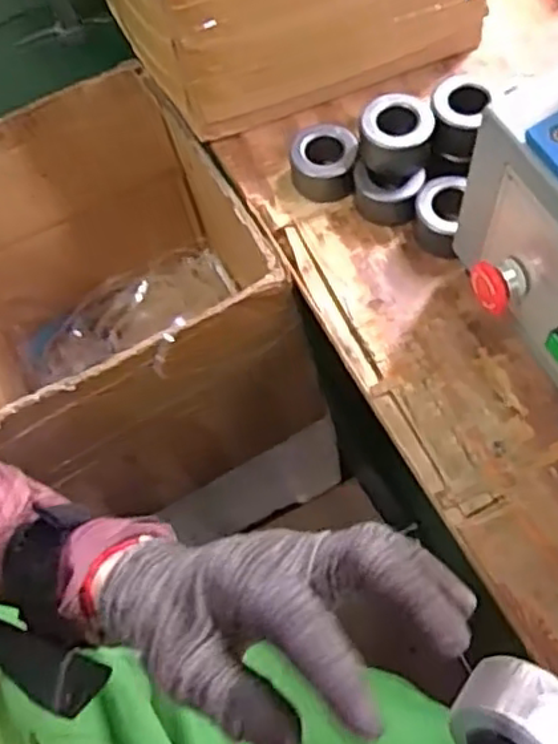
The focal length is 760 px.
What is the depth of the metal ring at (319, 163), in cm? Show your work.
Endpoints: (323, 124), (323, 203)
Physical size ≈ 7.1 cm
Size in the image = 203 - 124 = 79 px
Distance from the camera = focal length × physical size / size in the image = 760 × 7.1 / 79 = 68.3 cm
